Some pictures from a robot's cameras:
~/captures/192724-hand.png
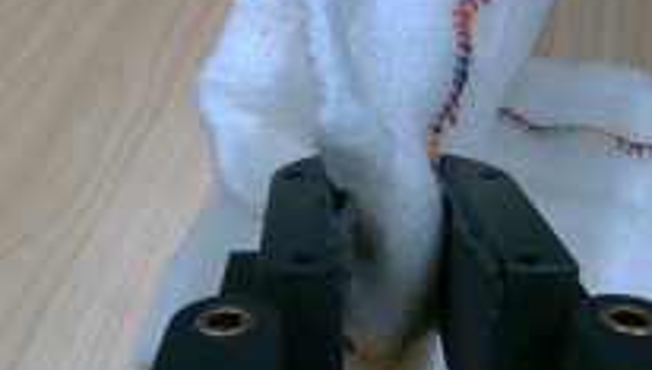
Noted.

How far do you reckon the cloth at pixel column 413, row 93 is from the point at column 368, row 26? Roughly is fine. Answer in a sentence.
The real-world distance between the cloth at pixel column 413, row 93 and the point at column 368, row 26 is approximately 11 millimeters.
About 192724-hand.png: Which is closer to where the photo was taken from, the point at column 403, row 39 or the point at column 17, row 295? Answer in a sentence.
In the depth comparison of the point at column 403, row 39 and the point at column 17, row 295, the closer one is the point at column 403, row 39.
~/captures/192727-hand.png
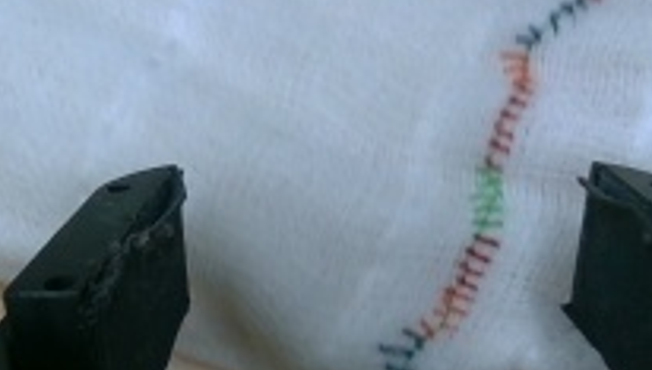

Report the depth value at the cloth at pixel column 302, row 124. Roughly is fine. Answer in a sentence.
From the viewpoint of this photo, the cloth at pixel column 302, row 124 is 111 millimeters away.
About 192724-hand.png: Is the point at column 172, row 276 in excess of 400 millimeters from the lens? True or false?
false
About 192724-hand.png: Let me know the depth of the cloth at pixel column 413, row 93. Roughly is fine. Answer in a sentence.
The estimated depth of the cloth at pixel column 413, row 93 from the camera is 99 millimeters.
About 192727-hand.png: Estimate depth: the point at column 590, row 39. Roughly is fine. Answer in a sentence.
The range from the camera to the point at column 590, row 39 is 109 millimeters.
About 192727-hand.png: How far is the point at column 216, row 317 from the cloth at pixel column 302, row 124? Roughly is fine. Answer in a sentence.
The point at column 216, row 317 and the cloth at pixel column 302, row 124 are 35 millimeters apart.
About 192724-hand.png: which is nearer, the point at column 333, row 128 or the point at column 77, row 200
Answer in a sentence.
Comparing how far the point at column 333, row 128 and the point at column 77, row 200 are from the camera, the nearer is the point at column 333, row 128.
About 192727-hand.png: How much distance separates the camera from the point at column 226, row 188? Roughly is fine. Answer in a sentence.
Measured from the camera, the point at column 226, row 188 is 109 millimeters away.
